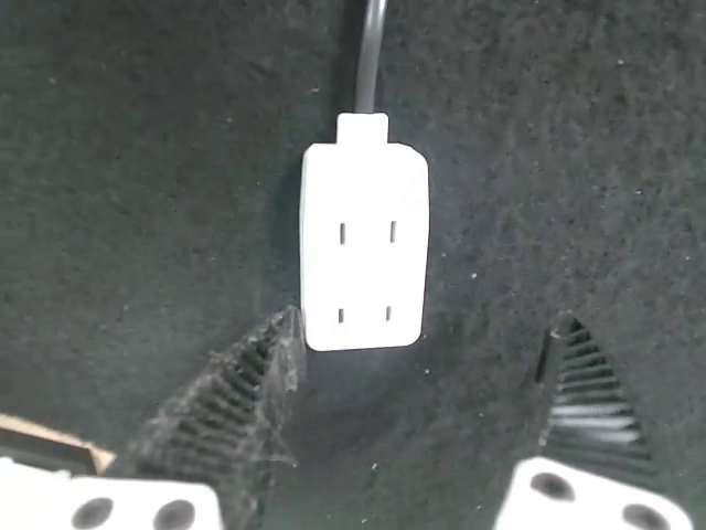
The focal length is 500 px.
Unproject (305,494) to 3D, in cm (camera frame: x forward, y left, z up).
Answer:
(15.7, 1.3, -7.4)

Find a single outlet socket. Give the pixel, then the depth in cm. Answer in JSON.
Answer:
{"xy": [364, 248], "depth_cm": 12.2}

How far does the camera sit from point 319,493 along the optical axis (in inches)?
6.22

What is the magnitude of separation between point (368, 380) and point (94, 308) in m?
0.077

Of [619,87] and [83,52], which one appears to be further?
[619,87]

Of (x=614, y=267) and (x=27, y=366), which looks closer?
(x=27, y=366)

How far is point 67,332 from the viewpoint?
12.7cm

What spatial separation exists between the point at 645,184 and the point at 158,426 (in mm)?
141

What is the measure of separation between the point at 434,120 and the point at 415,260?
3.6 cm

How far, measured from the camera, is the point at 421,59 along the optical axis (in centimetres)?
12.2

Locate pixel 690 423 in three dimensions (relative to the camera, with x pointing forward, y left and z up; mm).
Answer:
(179, -123, -60)

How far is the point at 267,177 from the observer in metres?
0.124

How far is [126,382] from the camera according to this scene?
0.440 feet

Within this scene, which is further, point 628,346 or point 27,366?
point 628,346

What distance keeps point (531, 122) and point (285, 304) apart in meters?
0.081

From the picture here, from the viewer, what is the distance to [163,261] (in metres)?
0.126

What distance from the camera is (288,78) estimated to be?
11.8cm

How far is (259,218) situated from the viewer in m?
0.127
